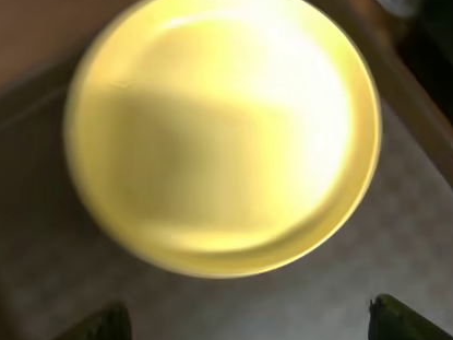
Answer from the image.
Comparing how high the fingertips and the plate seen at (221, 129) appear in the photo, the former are lower.
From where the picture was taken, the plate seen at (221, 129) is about 9.0 inches away.
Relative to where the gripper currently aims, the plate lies 0.6 inches to the left and 0.3 inches up.
